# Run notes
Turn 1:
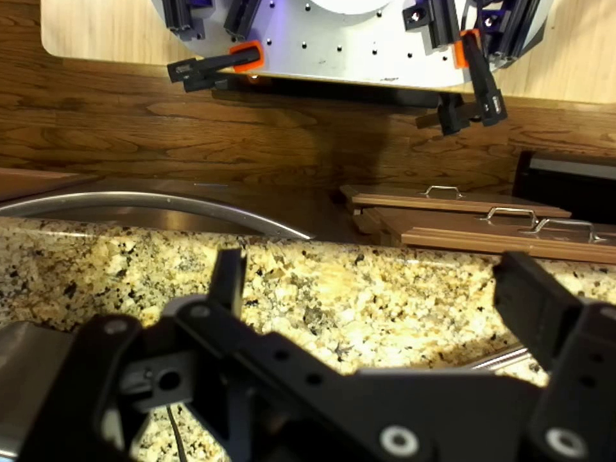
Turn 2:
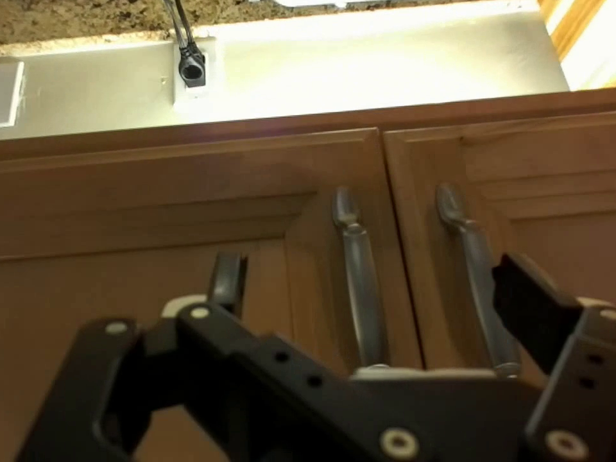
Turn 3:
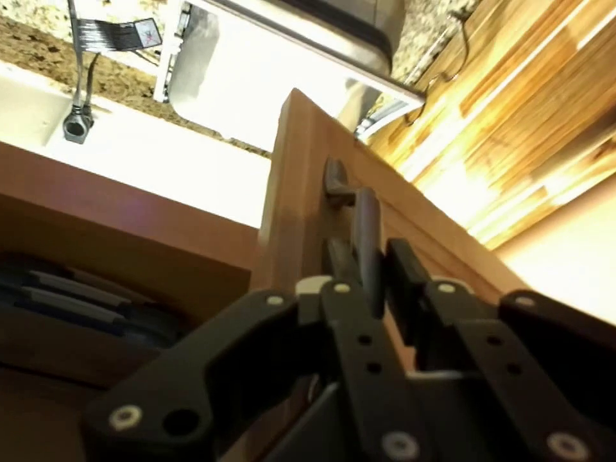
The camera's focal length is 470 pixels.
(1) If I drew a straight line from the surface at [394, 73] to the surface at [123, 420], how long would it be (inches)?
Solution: 31.6 inches
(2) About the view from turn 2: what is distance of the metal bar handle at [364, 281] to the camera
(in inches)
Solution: 8.7 inches
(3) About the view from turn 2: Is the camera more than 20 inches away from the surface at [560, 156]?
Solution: no
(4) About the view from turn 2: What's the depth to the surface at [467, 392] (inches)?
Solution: 3.7 inches
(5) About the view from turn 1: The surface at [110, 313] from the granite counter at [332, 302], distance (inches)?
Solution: 10.2 inches
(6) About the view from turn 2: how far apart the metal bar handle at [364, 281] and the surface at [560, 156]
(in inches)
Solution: 5.0 inches
